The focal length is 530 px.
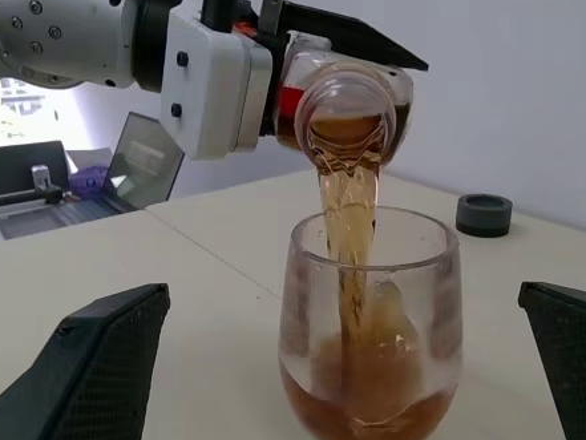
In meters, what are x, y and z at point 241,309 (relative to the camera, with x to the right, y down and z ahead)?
(-0.048, 0.081, 0.476)

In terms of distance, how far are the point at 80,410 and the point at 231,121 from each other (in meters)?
0.16

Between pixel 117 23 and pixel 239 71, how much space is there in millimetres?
72

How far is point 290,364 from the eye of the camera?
19.9cm

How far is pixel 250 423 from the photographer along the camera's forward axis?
1.107 feet

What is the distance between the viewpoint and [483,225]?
606mm

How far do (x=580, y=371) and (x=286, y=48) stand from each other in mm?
175

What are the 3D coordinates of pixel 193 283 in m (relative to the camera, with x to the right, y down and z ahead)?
(-0.100, 0.064, 0.526)

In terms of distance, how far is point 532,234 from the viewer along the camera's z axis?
2.033 feet

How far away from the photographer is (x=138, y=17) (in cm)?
23.9

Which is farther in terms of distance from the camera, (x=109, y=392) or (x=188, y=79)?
(x=188, y=79)

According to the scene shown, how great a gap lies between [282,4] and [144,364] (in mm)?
176

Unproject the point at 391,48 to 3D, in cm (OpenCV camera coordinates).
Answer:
(4.4, -7.6, 23.8)

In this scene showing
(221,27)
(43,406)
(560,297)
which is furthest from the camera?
(221,27)

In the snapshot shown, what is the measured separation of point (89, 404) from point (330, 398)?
13.1cm

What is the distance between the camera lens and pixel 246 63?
20.3 centimetres

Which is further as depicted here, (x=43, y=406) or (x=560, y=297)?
(x=560, y=297)

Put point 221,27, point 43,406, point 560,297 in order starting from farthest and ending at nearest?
point 221,27 > point 560,297 > point 43,406

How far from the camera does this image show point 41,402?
0.06 meters

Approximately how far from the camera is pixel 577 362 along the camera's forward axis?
83 millimetres

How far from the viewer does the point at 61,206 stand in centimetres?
101.2

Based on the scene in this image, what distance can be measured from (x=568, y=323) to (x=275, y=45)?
0.551ft

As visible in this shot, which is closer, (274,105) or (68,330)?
(68,330)
